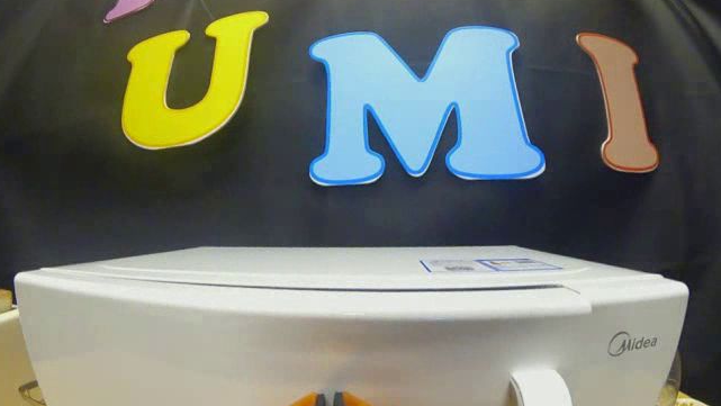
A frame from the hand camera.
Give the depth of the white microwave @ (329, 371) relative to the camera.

12.8 centimetres

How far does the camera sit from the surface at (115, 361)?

13.3 centimetres

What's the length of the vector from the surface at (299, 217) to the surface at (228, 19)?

47.2 centimetres

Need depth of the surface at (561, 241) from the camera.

49.8 centimetres

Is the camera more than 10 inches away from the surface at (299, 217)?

yes

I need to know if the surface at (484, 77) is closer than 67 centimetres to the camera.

yes

